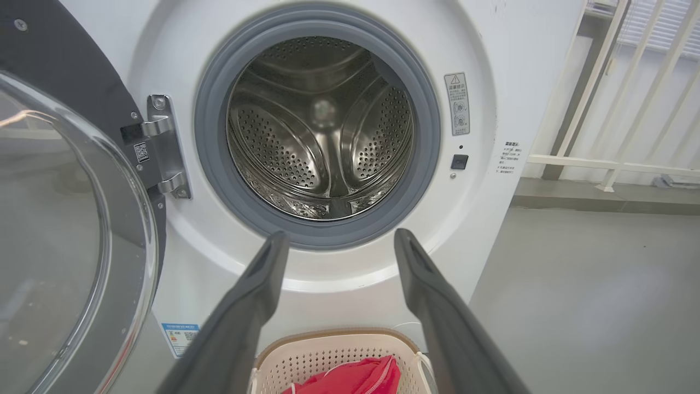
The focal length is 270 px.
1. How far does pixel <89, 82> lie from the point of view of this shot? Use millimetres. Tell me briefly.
Pixel <89, 82> sits about 232 mm away.
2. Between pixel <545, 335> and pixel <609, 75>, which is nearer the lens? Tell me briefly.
Pixel <545, 335> is nearer.
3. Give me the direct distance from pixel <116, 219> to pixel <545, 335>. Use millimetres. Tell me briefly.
It's about 938 mm.
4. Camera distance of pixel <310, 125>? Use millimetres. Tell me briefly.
I'd say 711 mm.
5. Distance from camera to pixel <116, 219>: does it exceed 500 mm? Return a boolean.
false
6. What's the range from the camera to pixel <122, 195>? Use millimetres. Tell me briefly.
Around 227 mm.
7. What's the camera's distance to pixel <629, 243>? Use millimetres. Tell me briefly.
Approximately 1159 mm.
